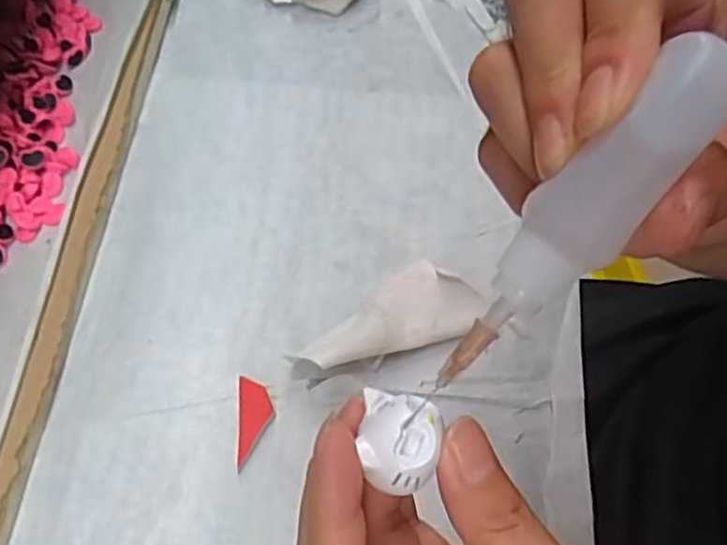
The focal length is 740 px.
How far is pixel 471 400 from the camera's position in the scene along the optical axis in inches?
12.33

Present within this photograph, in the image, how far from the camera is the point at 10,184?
351mm

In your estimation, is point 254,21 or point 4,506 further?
point 254,21

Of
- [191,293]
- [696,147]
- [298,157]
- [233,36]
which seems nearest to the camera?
[696,147]

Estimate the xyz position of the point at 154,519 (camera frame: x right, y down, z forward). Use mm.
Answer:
(-84, 99, 291)

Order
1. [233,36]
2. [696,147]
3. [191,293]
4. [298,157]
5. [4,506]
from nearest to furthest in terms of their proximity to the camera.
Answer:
[696,147]
[4,506]
[191,293]
[298,157]
[233,36]

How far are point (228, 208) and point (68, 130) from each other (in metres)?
0.090

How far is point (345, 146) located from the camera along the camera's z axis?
0.393 m

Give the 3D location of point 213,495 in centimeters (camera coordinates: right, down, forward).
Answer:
(-6.1, 9.1, 29.5)

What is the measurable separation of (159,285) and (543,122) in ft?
0.747

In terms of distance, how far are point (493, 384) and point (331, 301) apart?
83mm

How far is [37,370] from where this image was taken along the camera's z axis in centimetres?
31.0

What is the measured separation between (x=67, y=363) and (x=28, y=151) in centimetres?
10.8

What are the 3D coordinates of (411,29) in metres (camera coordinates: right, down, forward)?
(0.029, -0.143, 0.447)

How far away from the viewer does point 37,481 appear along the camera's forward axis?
0.299 meters

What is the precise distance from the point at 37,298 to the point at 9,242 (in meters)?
0.036

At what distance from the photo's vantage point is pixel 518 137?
17.7cm

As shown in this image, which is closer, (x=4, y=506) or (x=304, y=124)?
(x=4, y=506)

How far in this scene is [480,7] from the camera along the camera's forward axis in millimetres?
461

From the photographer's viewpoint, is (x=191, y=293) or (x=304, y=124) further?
(x=304, y=124)

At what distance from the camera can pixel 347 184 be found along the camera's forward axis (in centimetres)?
37.9

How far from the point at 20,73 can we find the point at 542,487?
0.325 m

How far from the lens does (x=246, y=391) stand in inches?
12.41
